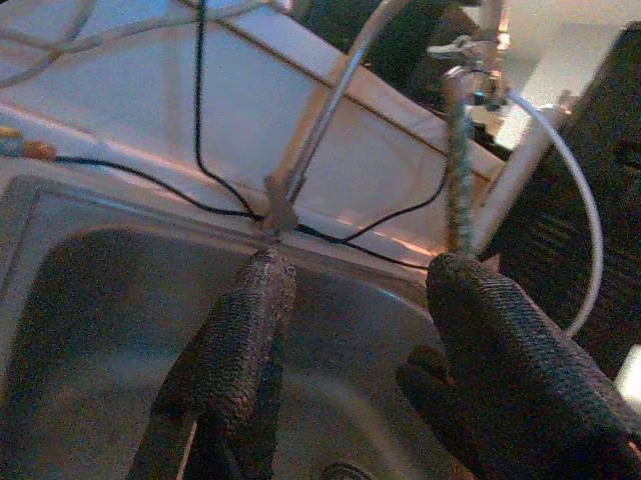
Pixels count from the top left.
When the surface at <534, 168> and the surface at <74, 252> are compared by distance to the camera, the closer is the surface at <74, 252>.
For the surface at <44, 175> versus the surface at <227, 372>, the deeper object is the surface at <44, 175>.
The surface at <328, 246> sits 0.585 metres from the camera.
The distance between the camera and the surface at <109, 161> comes out to 0.428 metres.
The surface at <328, 423> has a depth from the camera of 0.530 metres.
